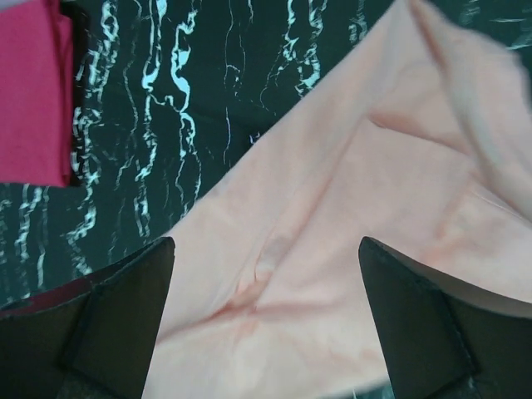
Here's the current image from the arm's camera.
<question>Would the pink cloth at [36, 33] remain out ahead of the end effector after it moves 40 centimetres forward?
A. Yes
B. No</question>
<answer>B. No</answer>
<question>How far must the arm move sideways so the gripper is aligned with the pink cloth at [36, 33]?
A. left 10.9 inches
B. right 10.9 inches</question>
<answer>A. left 10.9 inches</answer>
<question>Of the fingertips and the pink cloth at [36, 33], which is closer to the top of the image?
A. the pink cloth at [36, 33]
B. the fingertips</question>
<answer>A. the pink cloth at [36, 33]</answer>
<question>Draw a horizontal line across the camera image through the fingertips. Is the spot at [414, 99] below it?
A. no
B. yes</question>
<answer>A. no</answer>
